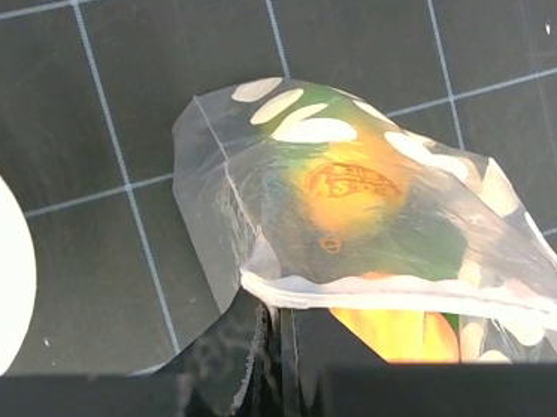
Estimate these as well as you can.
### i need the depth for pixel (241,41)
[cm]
35.1 centimetres.

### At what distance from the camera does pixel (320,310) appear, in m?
0.109 metres.

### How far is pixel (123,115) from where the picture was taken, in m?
0.340 metres.

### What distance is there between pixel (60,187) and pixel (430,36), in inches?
9.7 inches.

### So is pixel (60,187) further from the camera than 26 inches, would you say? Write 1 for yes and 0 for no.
0

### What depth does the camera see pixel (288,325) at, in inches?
3.9 inches.

